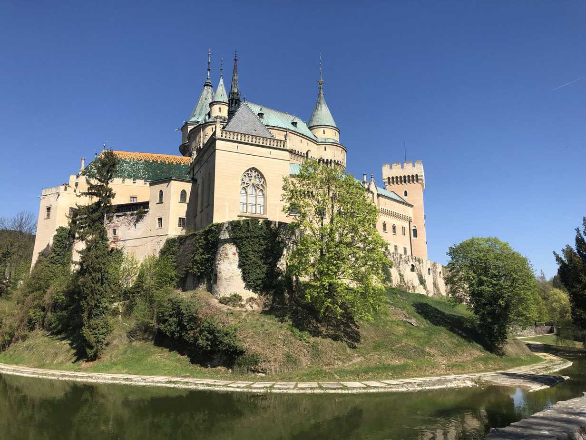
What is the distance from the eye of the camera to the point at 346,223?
28.0m

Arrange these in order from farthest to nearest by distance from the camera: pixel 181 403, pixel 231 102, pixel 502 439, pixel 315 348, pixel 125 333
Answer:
1. pixel 231 102
2. pixel 125 333
3. pixel 315 348
4. pixel 181 403
5. pixel 502 439

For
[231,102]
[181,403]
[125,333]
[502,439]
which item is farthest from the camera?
[231,102]

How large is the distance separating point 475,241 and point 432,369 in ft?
51.7

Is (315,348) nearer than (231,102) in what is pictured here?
Yes

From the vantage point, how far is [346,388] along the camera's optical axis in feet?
70.2

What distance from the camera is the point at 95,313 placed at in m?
30.2

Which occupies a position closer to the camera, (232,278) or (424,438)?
(424,438)

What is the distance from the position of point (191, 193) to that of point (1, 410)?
89.9 ft

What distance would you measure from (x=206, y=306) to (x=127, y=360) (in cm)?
660

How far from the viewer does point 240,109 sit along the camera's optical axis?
39.9 m

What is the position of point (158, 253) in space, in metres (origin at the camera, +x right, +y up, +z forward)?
(-12.97, -3.19, 40.12)

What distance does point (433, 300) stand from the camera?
48.7m

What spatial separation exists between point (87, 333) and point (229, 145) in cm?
1843

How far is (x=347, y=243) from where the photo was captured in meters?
27.9

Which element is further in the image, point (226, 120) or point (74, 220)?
point (226, 120)

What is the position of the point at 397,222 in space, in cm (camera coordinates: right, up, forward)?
(1676, -42, 6644)

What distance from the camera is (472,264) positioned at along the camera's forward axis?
1469 inches

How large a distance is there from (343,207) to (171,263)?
1610 cm

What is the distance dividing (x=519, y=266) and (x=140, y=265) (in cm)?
3431

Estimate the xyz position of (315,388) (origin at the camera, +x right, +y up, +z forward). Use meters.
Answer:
(1.13, -8.59, 21.19)

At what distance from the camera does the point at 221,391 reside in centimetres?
2122

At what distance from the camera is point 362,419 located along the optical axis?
52.3 feet
